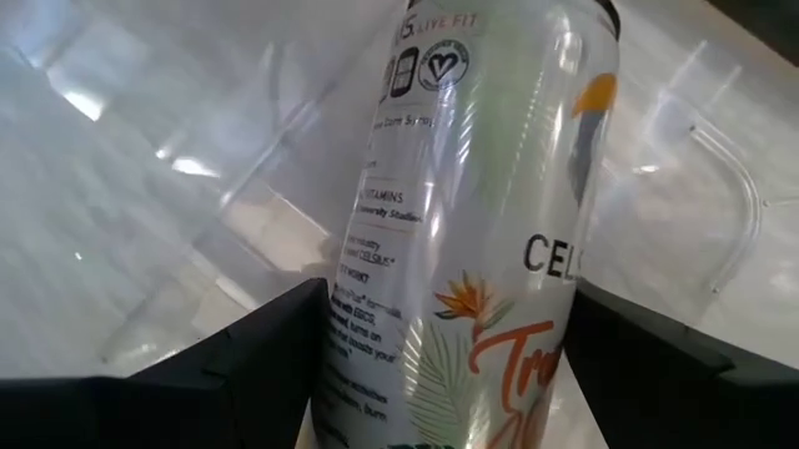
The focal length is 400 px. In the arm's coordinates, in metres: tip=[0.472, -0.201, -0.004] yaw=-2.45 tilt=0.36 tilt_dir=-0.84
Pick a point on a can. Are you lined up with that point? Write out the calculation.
Can: at (458, 267)
Spot straight below the gripper: (445, 293)
Error right in the image ≈ 0.000 m
Error up in the image ≈ 0.010 m
Image right, in the arm's axes = (cos(yaw), sin(yaw)) = (cos(-2.45), sin(-2.45)) = (-0.770, -0.638)
Image up, in the arm's axes = (-sin(yaw), cos(yaw)) = (0.638, -0.770)
Move = error right × image right + error up × image up = 0.000 × (-0.770, -0.638) + 0.010 × (0.638, -0.770) = (0.006, -0.008) m
Goal = tip + move = (0.472, -0.201) + (0.006, -0.008) = (0.478, -0.209) m
Distance to move = √(0.006² + (-0.008)²) = 0.010 m
Lined up (within 0.02 m)? 0.010 < 0.02, so yes
